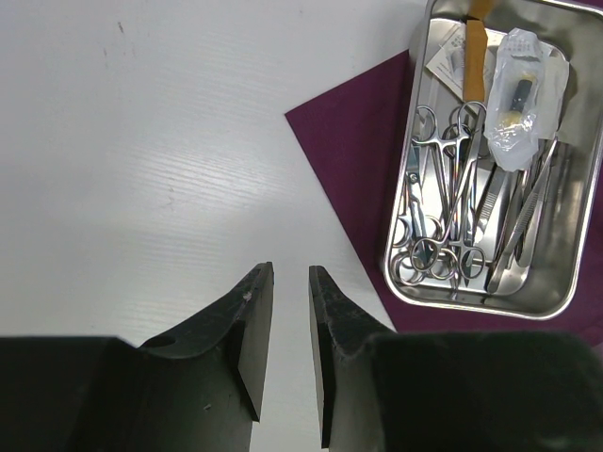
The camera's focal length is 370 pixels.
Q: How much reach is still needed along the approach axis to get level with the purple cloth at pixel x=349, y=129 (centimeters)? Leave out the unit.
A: 17.2
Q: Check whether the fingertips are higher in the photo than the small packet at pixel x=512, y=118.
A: no
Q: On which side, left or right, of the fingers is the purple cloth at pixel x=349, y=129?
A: right
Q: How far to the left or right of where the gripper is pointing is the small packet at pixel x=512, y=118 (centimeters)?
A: right by 17.8
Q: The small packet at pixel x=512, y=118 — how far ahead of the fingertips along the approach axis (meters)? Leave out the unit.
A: 0.180
